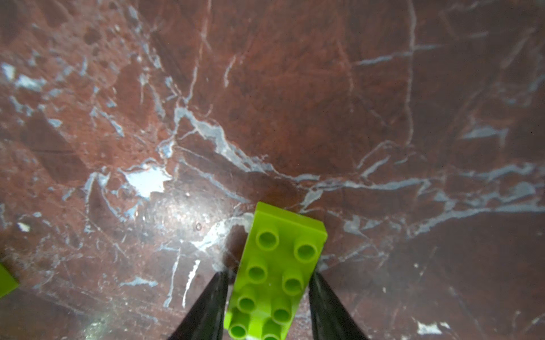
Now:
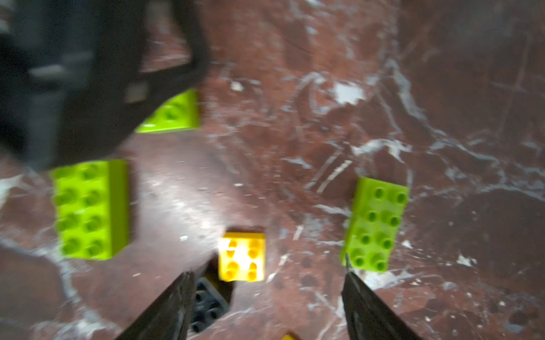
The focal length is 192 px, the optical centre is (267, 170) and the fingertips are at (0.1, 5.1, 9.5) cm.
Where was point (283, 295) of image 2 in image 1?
out of view
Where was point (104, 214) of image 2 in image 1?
out of view
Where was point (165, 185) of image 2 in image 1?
out of view
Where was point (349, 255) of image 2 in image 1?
out of view
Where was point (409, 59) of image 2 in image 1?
[202, 93]
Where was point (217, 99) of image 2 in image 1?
[15, 248]
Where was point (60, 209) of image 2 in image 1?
out of view
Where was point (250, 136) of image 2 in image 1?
[72, 273]
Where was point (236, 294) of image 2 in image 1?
out of view
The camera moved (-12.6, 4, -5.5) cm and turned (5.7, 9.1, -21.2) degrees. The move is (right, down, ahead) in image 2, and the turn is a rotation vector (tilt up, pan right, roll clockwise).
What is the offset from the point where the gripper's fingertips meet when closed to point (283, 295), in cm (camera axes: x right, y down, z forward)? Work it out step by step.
Match in image 1: out of view, so can't triangulate
Depth by eye ≈ 15.8 cm
Right of the camera ≈ 1.4 cm
Down from the camera ≈ 9.7 cm
From the fingertips = (right, down, depth) - fingertips = (1.4, 9.7, 15.8) - (0.1, 5.1, 9.5) = (1.3, 4.6, 6.3) cm
Would closing now pinch that exact spot? no
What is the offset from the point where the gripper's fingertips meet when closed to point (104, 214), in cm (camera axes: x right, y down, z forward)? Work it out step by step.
Match in image 1: out of view, so can't triangulate
Depth by eye ≈ 12.7 cm
Right of the camera = (x - centre x) · depth / focal length = (104 - 267) · 12.7 / 192 = -10.8 cm
Down from the camera = (y - centre y) · depth / focal length = (214 - 170) · 12.7 / 192 = 2.9 cm
From the fingertips = (right, down, depth) - fingertips = (-10.8, 2.9, 12.7) - (0.1, 5.1, 9.5) = (-10.9, -2.2, 3.2) cm
Would closing now pinch that exact spot? no
